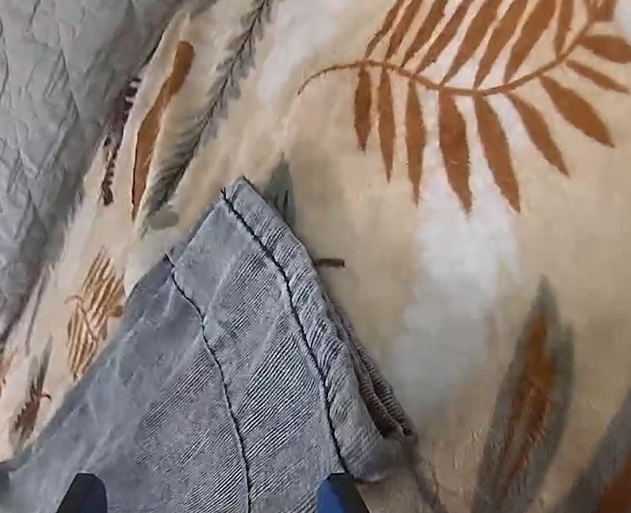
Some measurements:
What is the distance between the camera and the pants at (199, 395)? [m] 0.215 meters
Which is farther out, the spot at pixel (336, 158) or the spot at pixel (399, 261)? The spot at pixel (336, 158)
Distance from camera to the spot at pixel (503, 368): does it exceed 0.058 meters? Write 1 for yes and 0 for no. 1
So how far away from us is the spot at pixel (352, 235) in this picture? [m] 0.204 meters
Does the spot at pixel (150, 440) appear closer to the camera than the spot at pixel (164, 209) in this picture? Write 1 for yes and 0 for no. 1
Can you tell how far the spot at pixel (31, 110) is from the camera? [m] 0.507 meters
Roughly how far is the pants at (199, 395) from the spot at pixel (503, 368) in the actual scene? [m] 0.137 meters
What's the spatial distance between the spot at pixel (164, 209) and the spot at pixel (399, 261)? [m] 0.176 meters
